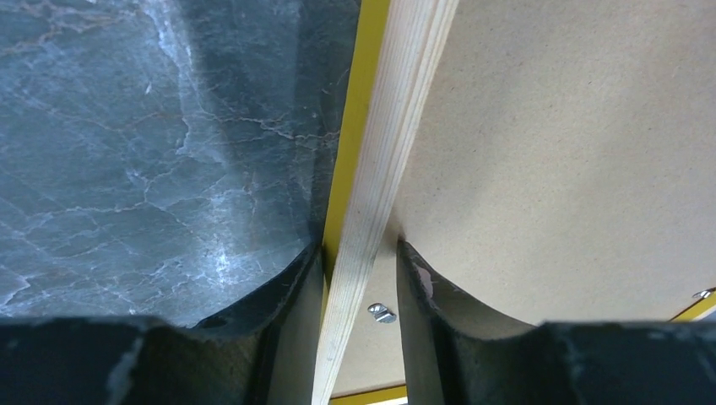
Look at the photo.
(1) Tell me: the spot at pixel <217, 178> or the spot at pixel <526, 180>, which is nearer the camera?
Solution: the spot at pixel <217, 178>
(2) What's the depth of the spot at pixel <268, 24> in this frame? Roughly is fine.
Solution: approx. 89 millimetres
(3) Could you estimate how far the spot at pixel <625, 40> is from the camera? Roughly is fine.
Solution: approx. 108 millimetres
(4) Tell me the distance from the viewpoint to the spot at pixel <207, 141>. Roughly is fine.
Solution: approx. 107 millimetres
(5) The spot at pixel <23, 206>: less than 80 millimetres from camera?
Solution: no
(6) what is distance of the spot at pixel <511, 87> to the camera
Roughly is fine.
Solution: approx. 111 millimetres
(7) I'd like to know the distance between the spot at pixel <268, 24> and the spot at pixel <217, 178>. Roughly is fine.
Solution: approx. 51 millimetres
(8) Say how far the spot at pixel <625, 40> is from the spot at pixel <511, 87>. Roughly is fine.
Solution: approx. 36 millimetres
